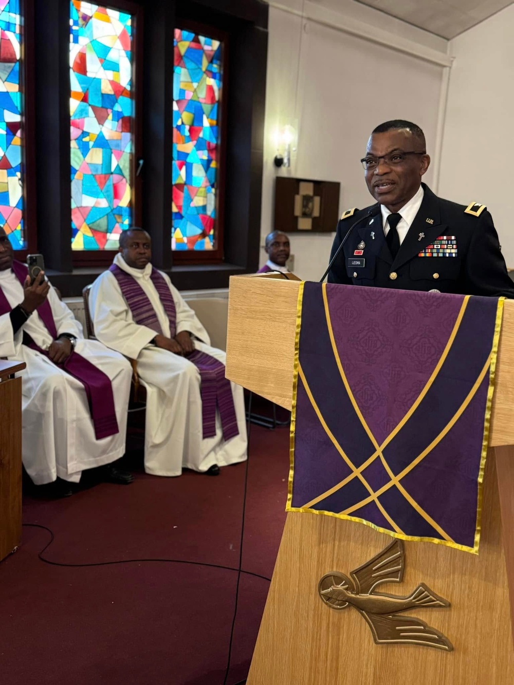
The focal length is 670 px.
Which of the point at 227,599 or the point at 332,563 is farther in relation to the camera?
the point at 227,599

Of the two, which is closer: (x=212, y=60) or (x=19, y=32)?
(x=19, y=32)

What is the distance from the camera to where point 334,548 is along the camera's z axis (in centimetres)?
156

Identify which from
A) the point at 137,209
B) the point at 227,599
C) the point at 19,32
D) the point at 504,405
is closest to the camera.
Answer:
the point at 504,405

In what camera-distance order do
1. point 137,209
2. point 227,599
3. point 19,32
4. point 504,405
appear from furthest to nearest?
point 137,209, point 19,32, point 227,599, point 504,405

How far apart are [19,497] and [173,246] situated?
317cm

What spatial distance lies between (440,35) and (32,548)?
6832 mm

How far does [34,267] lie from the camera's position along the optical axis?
137 inches

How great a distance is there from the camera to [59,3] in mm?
4297

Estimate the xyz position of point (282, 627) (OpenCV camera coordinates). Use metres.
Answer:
(0.06, 0.69, 1.64)

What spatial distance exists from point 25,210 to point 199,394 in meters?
1.88

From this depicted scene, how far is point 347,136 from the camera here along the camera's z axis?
6352 mm

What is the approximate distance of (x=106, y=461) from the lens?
357 cm

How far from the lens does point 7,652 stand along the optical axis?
82.7 inches

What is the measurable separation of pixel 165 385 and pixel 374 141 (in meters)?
2.41

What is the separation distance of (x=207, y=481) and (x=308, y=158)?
11.3 ft

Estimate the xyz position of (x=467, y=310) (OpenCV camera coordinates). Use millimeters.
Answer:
(407, -62, 1301)

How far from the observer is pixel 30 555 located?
274 centimetres

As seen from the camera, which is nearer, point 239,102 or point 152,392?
point 152,392

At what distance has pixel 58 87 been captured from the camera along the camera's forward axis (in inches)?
172

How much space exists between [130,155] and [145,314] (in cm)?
155

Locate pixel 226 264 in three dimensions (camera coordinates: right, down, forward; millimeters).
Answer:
(-265, -672, 5832)

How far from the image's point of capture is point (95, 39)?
4.75 meters
